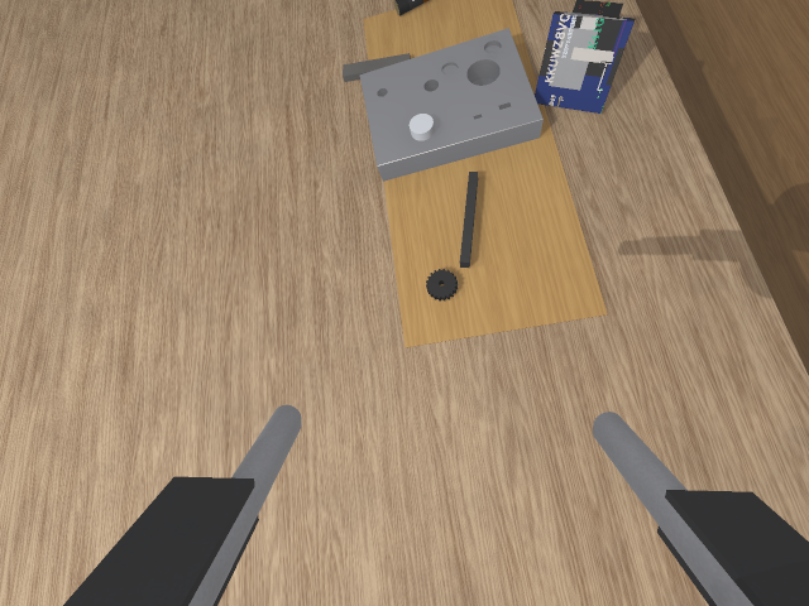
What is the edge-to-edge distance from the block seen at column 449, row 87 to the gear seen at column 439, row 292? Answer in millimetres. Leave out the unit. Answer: 135
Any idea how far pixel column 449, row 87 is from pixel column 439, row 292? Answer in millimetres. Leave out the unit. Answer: 251
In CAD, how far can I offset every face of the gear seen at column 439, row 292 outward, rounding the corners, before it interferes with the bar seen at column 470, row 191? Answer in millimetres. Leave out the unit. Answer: 12
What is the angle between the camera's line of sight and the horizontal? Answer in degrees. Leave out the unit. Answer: 70
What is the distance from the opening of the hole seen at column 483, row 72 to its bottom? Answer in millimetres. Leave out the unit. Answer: 26
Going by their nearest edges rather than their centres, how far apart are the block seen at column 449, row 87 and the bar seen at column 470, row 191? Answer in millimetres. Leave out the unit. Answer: 30
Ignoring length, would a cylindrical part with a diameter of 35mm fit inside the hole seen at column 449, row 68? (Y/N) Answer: N
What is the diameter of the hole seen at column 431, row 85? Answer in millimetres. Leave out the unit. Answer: 18
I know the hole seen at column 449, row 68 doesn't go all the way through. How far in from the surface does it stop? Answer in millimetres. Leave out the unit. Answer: 4
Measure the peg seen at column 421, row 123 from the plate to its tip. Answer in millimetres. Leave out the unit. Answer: 12
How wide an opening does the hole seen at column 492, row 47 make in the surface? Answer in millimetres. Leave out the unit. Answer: 20
